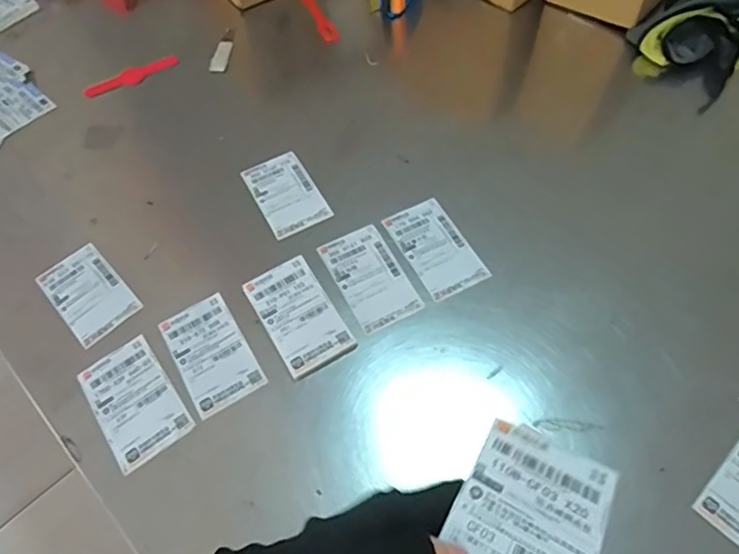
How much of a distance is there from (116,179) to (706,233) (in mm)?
733

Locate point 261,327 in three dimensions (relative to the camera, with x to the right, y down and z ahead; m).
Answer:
(-0.119, 0.056, 0.615)

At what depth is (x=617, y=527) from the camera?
503 millimetres

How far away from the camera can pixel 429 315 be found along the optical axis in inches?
24.30

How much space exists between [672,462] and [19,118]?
0.936 meters

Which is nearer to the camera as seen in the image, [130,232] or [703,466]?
[703,466]

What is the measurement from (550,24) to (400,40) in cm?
23.1

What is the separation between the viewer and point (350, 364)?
59.1 cm

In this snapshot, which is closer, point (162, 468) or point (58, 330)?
point (162, 468)

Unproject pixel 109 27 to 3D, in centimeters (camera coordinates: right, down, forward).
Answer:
(-44.2, -42.5, 95.4)

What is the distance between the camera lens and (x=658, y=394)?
0.563 m

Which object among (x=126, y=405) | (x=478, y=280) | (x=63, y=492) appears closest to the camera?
(x=126, y=405)

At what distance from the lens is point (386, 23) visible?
89.3 centimetres

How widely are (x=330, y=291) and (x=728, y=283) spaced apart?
1.438 ft

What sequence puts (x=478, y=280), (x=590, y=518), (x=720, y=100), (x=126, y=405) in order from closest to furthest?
(x=590, y=518)
(x=126, y=405)
(x=478, y=280)
(x=720, y=100)

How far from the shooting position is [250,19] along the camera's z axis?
922mm

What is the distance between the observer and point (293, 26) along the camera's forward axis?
0.945 m

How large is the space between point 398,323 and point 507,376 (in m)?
0.128

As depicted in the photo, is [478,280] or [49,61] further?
[49,61]

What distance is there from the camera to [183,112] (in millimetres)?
788

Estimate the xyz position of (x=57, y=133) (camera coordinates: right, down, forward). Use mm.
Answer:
(-449, -207, 805)

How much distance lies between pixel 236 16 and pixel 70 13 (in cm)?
30.2

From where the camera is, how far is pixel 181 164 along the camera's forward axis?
74.2cm
